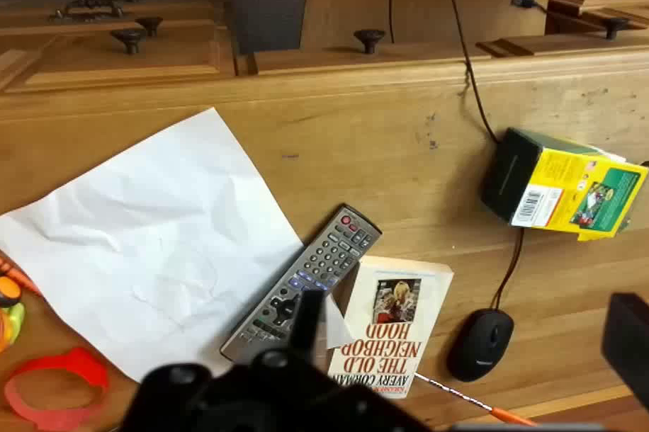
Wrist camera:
### If crop_x is updated from the black mouse's center x to the grey remote control's center x, does the crop move toward the left or right?
Left

### Would pushing the black mouse toward the grey remote control send it rightward in this image?
No

### If the screen darkens row by row starting at the top, which of the grey remote control or the black mouse goes dark first?
The grey remote control

